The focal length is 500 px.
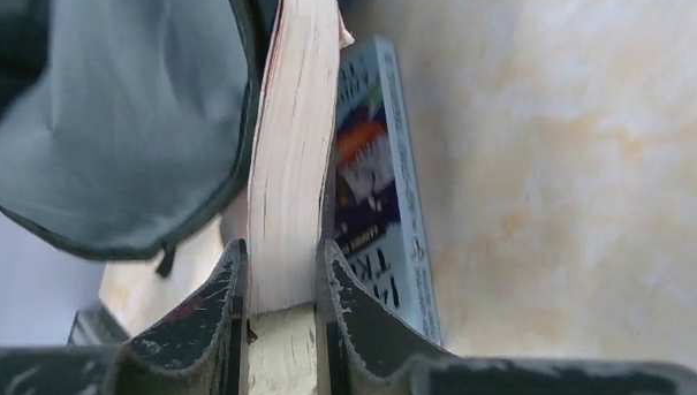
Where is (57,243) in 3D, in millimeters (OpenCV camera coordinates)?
(-188, 30, 305)

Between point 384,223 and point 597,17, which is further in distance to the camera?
point 384,223

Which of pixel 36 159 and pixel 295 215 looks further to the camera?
pixel 36 159

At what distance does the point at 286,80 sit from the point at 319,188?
0.03m

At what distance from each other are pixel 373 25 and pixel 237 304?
0.981 feet

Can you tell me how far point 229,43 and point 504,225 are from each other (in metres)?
0.15

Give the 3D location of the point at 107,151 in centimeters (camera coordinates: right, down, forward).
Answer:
(-11.8, -2.3, 23.4)

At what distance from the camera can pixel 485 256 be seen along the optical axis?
0.822 ft

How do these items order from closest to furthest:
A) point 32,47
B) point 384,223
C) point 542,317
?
point 542,317, point 384,223, point 32,47

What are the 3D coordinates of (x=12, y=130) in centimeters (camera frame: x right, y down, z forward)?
(-17.3, -3.4, 23.9)

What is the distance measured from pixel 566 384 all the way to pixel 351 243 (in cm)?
26.0

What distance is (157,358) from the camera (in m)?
0.07

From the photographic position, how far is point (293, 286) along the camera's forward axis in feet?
0.44

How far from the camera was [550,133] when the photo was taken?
0.24 m

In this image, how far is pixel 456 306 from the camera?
25.7cm

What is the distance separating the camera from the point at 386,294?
26.5 centimetres

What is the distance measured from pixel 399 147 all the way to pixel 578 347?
0.454 ft

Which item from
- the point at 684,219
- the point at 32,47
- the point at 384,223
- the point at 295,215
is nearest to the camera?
the point at 295,215

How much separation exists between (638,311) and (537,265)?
0.04 meters

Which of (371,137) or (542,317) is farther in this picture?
(371,137)

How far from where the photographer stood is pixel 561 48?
246mm

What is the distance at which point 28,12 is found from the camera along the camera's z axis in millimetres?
360

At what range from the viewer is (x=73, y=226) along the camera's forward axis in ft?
0.95
